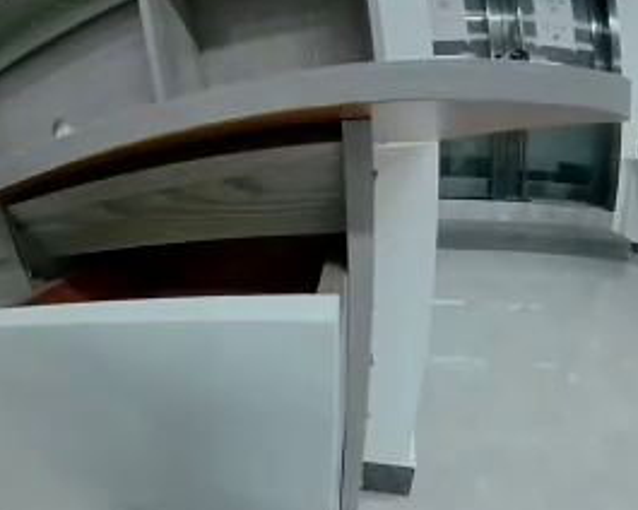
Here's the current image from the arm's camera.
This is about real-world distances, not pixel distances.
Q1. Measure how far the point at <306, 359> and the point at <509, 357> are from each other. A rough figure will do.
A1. 144 cm.

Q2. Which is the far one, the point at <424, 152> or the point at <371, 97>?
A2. The point at <424, 152>.

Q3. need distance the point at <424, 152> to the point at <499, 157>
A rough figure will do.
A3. 282 cm.

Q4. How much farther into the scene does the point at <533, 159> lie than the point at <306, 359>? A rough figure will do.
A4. 286 cm.

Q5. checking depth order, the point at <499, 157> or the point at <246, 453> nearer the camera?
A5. The point at <246, 453>.

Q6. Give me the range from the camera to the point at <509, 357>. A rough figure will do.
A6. 129 cm.

